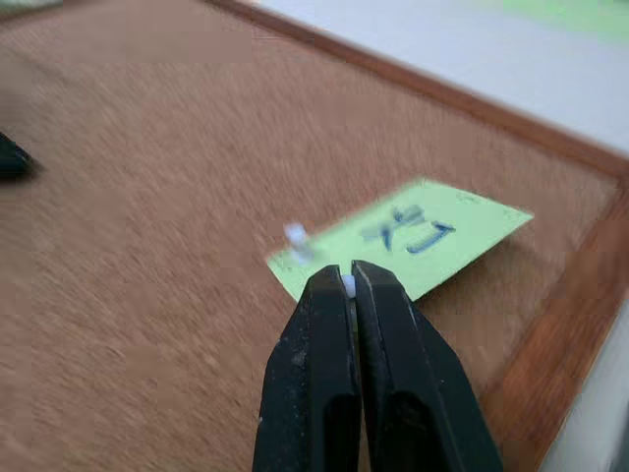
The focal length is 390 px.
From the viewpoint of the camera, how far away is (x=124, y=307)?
12.3cm

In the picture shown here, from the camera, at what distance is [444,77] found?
23.4cm

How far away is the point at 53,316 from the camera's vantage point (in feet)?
0.40

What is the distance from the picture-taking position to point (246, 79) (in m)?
0.21

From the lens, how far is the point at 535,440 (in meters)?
0.10

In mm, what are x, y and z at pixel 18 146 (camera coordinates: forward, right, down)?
(164, -124, -38)

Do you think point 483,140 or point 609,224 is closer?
point 609,224

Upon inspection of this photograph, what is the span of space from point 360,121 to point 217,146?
0.07m

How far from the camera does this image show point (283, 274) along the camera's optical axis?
13.0 centimetres

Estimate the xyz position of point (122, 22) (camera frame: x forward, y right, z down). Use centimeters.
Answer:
(26.3, -12.8, -14.7)

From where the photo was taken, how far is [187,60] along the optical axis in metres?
0.23

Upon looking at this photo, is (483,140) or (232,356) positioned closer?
(232,356)

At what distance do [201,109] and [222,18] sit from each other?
0.11 m

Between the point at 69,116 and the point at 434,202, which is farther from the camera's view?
the point at 69,116

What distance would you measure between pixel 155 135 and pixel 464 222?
14.1cm

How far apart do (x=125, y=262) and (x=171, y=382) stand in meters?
0.05

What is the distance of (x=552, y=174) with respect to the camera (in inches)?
6.37
